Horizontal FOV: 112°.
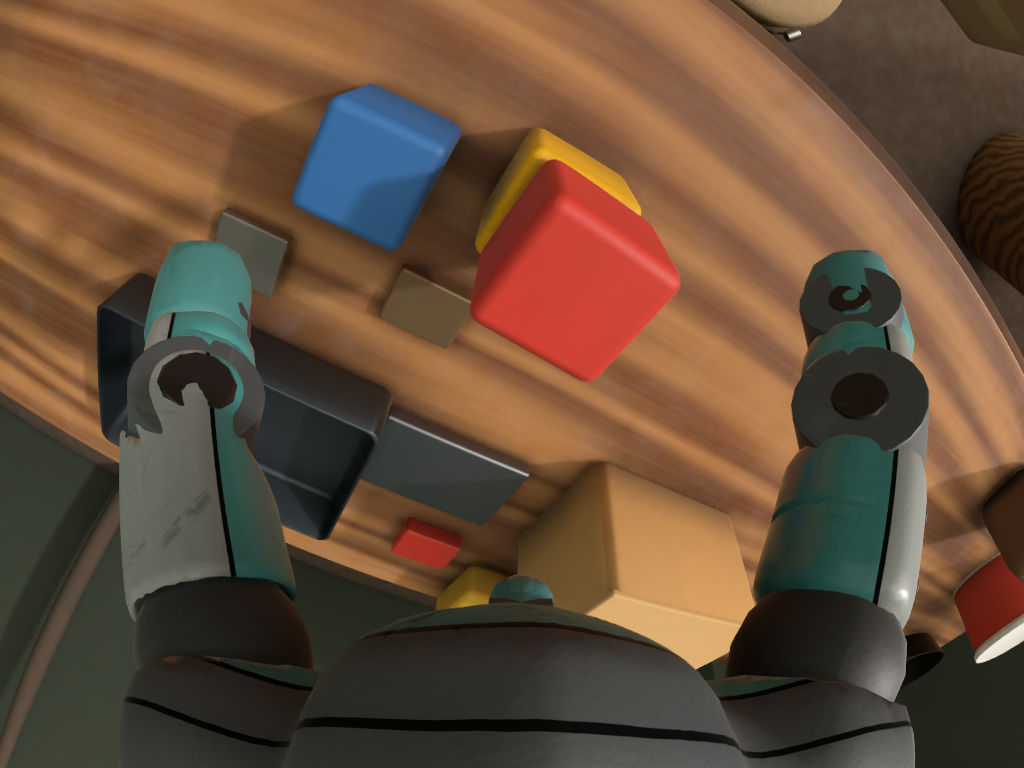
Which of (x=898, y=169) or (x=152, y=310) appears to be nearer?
(x=152, y=310)

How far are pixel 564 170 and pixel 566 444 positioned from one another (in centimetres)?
24.3

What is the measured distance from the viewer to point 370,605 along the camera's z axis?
2306 millimetres

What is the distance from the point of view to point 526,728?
0.081 feet

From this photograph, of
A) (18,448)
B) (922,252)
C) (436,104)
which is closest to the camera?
(436,104)

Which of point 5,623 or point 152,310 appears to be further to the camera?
point 5,623

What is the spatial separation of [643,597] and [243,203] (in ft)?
1.173

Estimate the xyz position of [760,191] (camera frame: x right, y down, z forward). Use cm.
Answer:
(14.5, -11.2, 26.8)

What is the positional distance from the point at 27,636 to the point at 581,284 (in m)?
2.455

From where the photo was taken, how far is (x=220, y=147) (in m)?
0.257

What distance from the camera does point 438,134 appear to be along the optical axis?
0.711ft

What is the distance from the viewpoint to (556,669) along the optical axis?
2.8cm

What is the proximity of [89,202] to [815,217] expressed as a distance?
489mm

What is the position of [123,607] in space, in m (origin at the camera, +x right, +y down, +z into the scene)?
(-1.620, 0.932, 1.620)

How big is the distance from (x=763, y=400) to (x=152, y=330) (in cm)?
38.4

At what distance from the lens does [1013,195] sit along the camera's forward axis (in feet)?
2.812

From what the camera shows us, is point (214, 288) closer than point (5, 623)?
Yes

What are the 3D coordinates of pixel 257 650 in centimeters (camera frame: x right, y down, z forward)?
(-2.9, 3.1, 5.0)

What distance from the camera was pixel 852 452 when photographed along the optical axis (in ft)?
0.200

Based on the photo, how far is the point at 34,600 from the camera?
1372mm

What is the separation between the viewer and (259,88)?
23.7 centimetres

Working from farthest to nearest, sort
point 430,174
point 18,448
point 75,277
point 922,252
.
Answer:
point 18,448 > point 75,277 > point 922,252 > point 430,174

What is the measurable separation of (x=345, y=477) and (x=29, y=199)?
1.178ft
